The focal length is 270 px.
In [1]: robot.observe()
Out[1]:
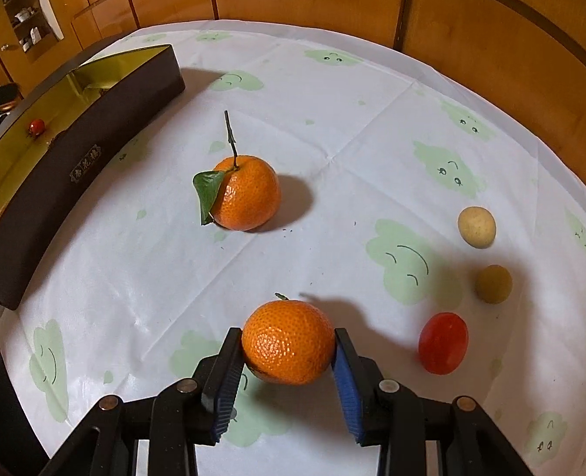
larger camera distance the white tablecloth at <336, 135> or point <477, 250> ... the white tablecloth at <336, 135>
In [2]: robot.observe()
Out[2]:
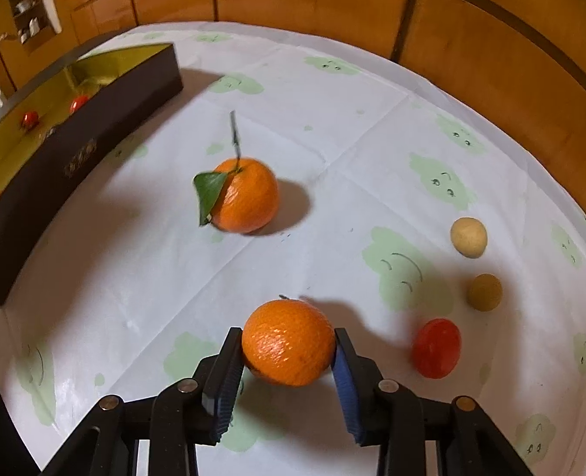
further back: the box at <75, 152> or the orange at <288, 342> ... the box
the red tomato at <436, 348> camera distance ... 10.9 centimeters
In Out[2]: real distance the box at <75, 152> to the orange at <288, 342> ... 19.9 centimeters
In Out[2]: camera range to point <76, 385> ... 9.4 centimeters
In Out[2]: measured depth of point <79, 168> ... 15.5 centimeters
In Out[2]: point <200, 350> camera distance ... 11.7 centimeters
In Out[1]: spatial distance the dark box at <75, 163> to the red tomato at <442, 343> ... 26.4 centimeters
